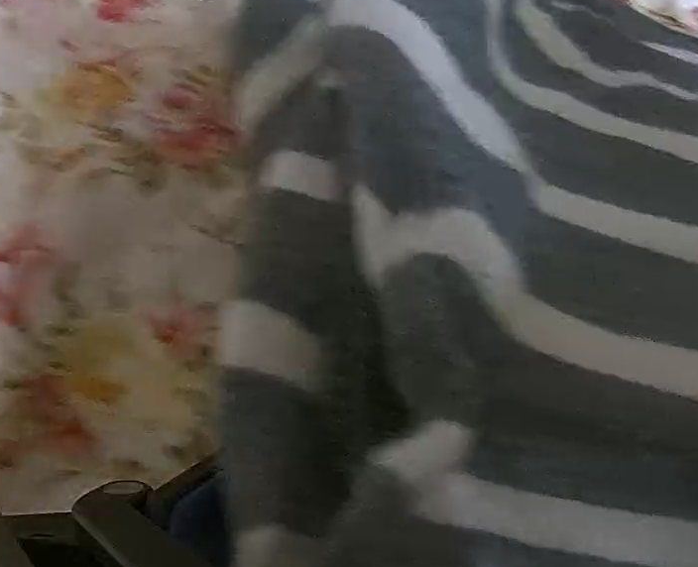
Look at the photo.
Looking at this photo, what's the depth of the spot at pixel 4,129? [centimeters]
16 cm or so.
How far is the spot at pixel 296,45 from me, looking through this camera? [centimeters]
Around 20 cm.
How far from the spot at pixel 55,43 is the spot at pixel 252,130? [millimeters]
~62 mm
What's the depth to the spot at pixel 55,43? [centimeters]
The camera is 18 cm from the spot at pixel 55,43.
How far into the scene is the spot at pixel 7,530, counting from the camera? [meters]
0.09 m from the camera.
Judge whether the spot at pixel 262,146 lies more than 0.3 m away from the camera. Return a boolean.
False
